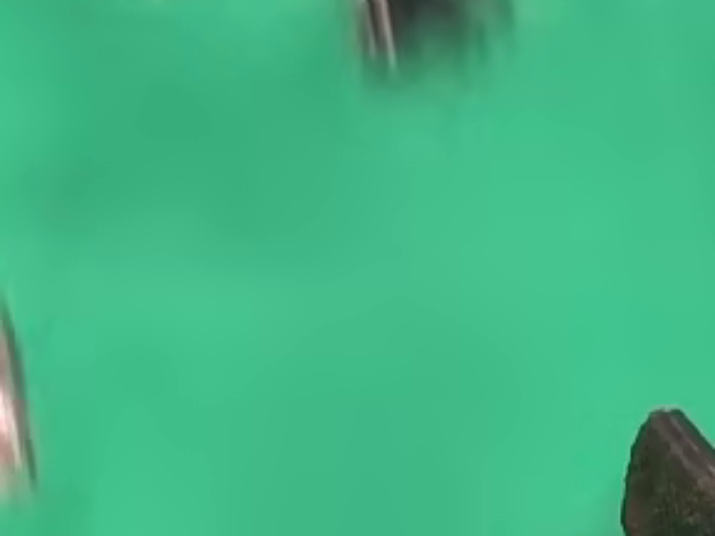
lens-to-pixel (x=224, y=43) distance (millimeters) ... 528
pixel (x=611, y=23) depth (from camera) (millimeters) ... 536
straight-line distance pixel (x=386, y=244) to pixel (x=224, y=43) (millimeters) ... 142
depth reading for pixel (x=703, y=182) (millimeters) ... 480
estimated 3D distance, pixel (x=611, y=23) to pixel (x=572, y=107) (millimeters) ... 57
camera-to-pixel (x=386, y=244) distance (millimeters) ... 459
